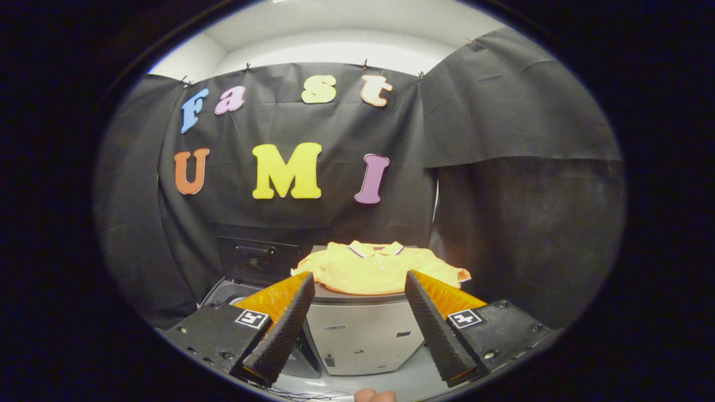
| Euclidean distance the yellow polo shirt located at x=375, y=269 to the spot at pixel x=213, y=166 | 1.03 m |
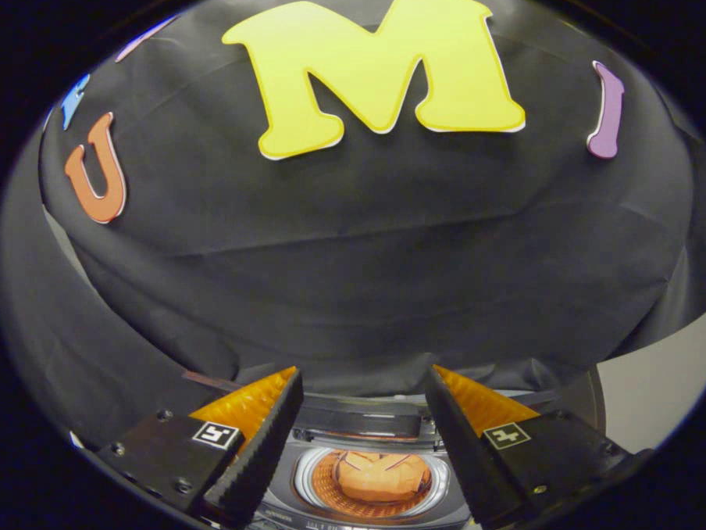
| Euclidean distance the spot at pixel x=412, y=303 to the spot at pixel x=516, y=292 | 0.27 m |
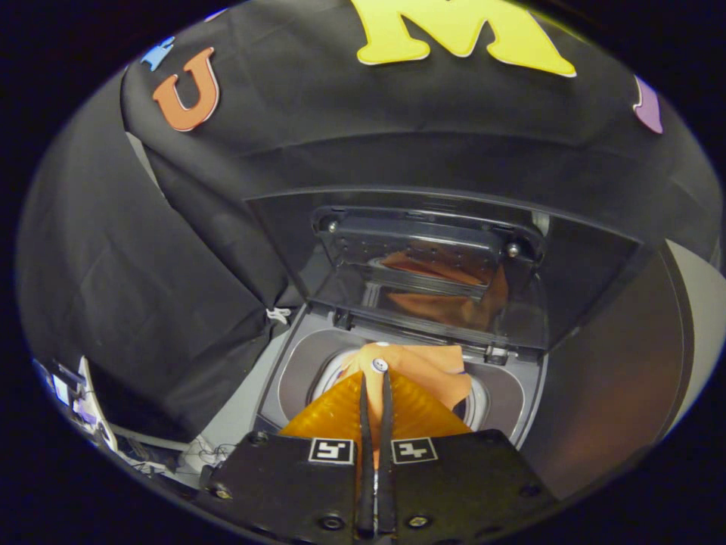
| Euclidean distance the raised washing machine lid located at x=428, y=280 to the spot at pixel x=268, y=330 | 1.20 m |
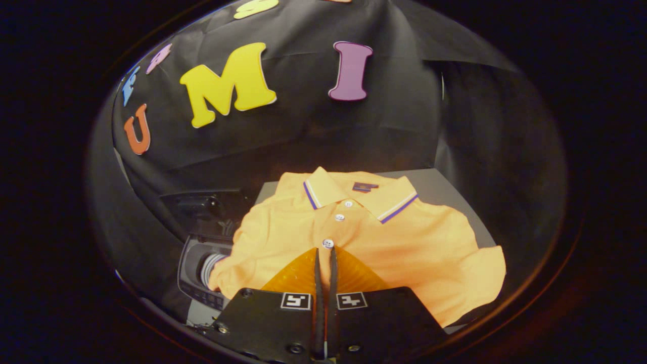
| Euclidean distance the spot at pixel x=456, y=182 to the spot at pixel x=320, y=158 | 0.57 m |
